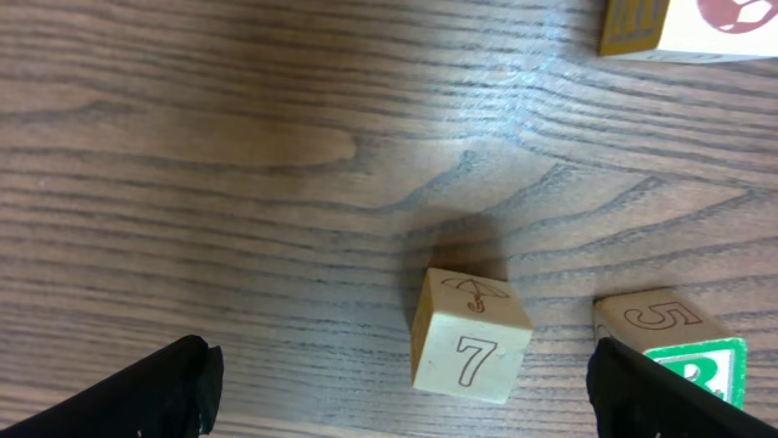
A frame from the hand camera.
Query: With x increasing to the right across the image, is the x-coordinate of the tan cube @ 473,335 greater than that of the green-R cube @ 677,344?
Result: No
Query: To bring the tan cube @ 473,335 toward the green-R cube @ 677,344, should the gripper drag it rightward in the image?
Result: Yes
